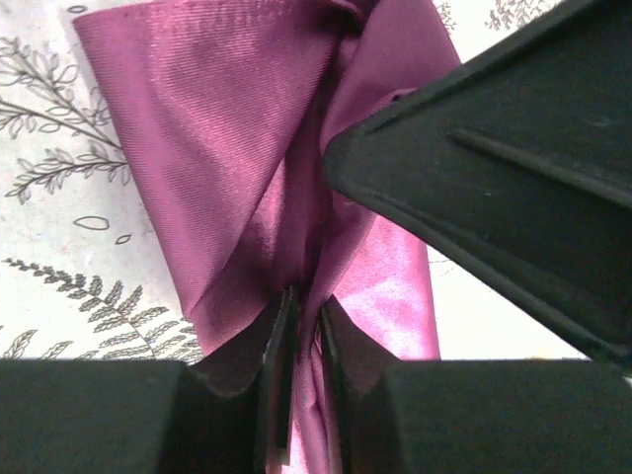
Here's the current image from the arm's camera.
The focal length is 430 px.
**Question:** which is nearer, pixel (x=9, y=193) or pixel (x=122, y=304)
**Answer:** pixel (x=9, y=193)

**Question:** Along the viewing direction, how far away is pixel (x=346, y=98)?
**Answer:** approx. 12 centimeters

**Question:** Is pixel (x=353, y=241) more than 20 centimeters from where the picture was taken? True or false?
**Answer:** false

